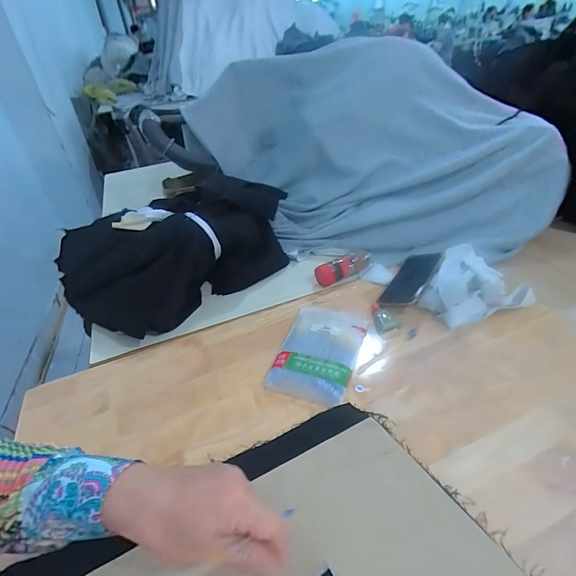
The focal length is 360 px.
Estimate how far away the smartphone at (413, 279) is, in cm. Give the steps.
Opposite edges: (377, 303), (442, 253)
True span across the line of sight ≈ 14.3 cm
Apparent span = √((442 − 377)² + (303 − 253)²) = 82 px
Depth = focal length × true span / apparent span = 360 × 14.3 / 82 = 62.8 cm
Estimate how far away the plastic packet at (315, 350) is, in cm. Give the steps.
Opposite edges: (331, 310), (299, 398)
True span across the line of sight ≈ 14.1 cm
Apparent span = √((331 − 299)² + (398 − 310)²) = 94 px
Depth = focal length × true span / apparent span = 360 × 14.1 / 94 = 54.0 cm
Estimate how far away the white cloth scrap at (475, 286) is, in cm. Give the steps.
Opposite edges: (446, 249), (528, 305)
True span across the line of sight ≈ 16.0 cm
Apparent span = √((528 − 446)² + (305 − 249)²) = 99 px
Depth = focal length × true span / apparent span = 360 × 16.0 / 99 = 58.2 cm
